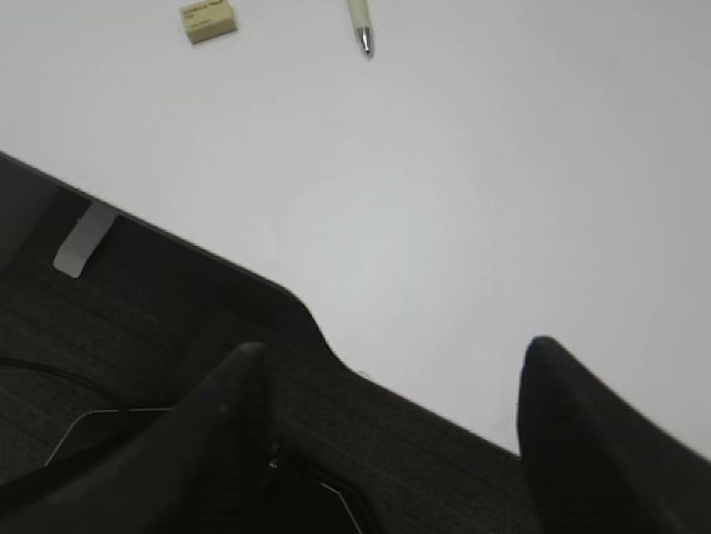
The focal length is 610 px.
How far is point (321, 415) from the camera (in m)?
0.989
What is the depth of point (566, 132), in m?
0.359
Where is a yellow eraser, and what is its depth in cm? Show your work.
Location: (207, 19)
Edge pixels: (185, 26), (232, 11)
Apparent size = sqrt((232 - 185)^2 + (26 - 11)^2) = 49 px
True size ≈ 3.1 cm
Depth = focal length * true size / apparent size = 610 * 3.1 / 49 = 38.6 cm
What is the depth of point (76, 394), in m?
1.003
